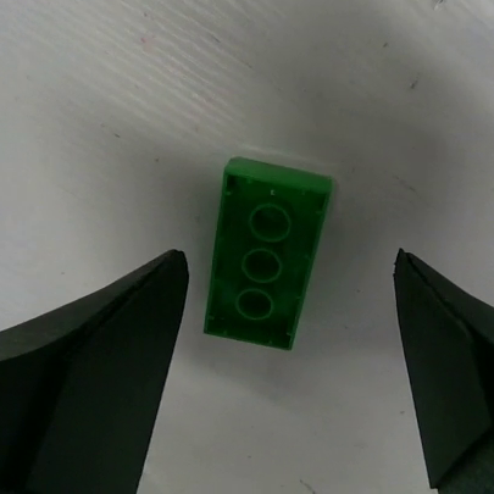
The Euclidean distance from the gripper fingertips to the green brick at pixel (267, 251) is 0.008 m.
